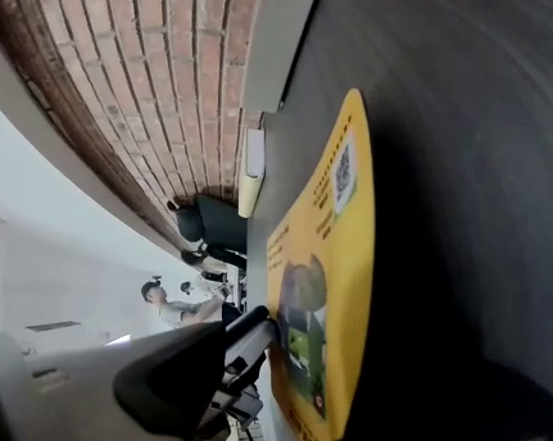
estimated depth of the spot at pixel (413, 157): 6 cm.
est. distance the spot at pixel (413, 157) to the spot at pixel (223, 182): 84 cm.
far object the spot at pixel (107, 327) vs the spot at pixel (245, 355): The spot at pixel (107, 327).
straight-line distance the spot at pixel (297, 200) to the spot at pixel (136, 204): 119 cm.
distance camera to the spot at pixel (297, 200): 19 cm.
